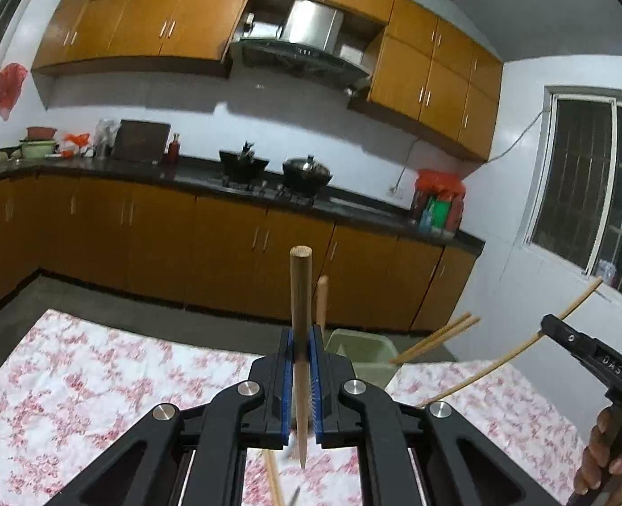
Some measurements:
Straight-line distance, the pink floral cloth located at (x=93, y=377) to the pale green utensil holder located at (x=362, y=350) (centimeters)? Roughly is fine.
40
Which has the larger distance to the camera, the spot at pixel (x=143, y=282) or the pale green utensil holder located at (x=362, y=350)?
spot at pixel (x=143, y=282)
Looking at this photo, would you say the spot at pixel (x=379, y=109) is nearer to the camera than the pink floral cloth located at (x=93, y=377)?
No.
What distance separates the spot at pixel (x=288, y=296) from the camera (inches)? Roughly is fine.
62
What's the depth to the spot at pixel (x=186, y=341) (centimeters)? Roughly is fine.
126
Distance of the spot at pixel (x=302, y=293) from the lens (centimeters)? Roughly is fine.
10
